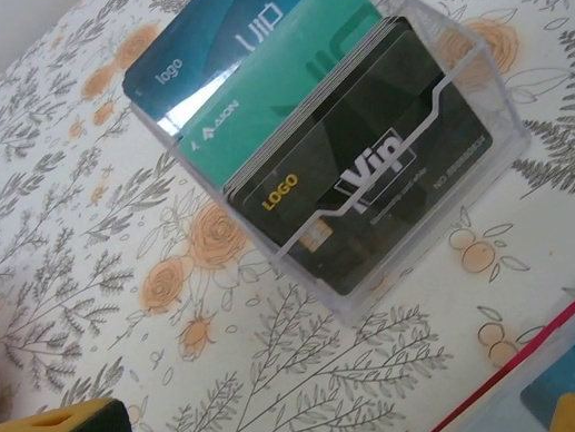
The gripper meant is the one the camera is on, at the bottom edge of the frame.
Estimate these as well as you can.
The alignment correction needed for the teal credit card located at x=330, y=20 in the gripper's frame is 0.3 cm to the left and 8.1 cm up.
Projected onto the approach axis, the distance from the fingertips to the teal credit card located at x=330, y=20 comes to 11.8 cm.
